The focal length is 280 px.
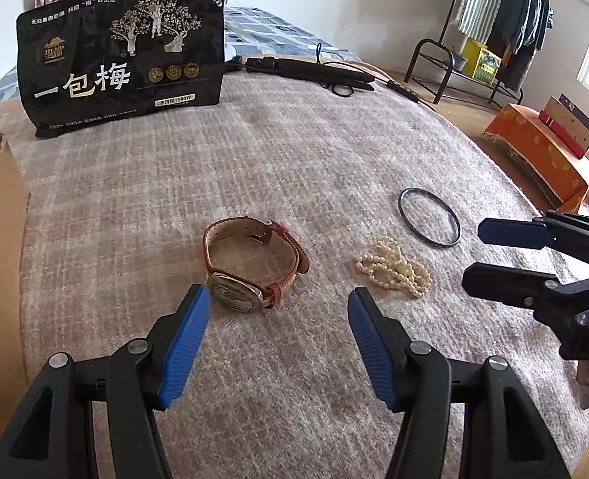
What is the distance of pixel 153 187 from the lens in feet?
0.65

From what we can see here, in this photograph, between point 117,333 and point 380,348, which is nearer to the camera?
point 380,348

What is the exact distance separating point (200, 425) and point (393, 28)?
7.317ft

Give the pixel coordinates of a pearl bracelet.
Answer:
(394, 269)

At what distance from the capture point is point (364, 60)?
1.69 metres

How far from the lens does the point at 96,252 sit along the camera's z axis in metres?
0.15

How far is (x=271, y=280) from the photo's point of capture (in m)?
0.17

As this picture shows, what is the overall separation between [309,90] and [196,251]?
1.015 feet

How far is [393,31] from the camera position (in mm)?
1529

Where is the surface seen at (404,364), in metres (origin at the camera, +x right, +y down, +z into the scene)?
(0.033, 0.037, 0.074)

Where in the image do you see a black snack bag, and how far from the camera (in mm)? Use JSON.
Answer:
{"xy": [123, 54], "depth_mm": 206}

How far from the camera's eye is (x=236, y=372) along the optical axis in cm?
13.3

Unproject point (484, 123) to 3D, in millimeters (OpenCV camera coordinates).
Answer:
(1401, -798, 1598)

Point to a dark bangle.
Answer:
[429, 223]

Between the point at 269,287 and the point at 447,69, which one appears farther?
the point at 447,69

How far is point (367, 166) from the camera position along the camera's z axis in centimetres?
26.7

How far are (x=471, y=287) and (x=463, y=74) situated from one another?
2.11 metres

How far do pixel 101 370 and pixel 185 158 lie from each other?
0.20 m

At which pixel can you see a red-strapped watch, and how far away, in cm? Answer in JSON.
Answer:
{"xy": [256, 263], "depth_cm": 17.6}

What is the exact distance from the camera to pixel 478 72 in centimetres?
150.3

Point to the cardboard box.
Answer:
[1,223]

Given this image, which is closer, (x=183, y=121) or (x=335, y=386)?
(x=335, y=386)
